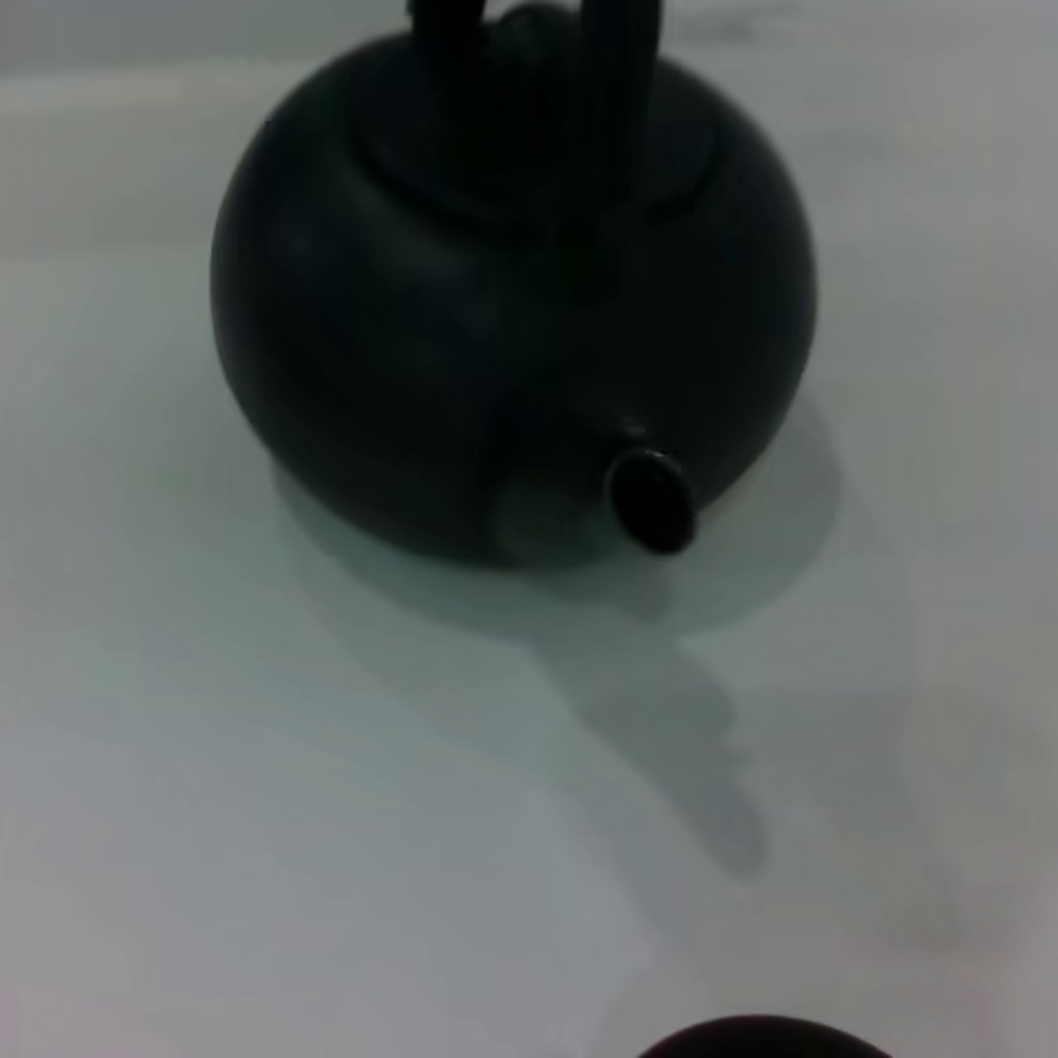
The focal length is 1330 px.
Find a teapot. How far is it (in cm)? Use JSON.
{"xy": [510, 309], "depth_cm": 25.1}
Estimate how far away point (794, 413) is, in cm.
35.6
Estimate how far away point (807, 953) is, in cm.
25.7
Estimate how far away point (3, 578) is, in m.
0.306
